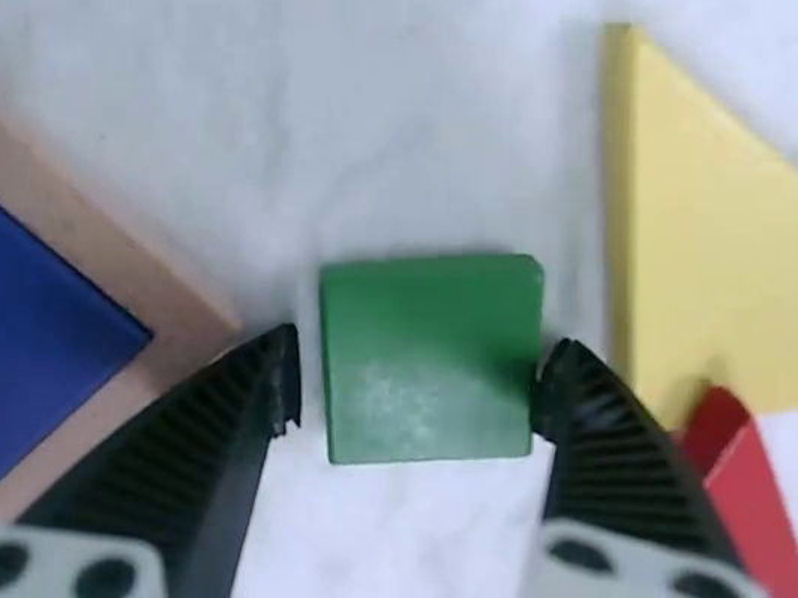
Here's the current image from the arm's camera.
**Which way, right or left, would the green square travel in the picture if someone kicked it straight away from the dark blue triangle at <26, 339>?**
right

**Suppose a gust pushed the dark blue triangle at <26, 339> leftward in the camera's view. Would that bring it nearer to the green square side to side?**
no

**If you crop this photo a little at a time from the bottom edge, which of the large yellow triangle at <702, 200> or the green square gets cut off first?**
the green square

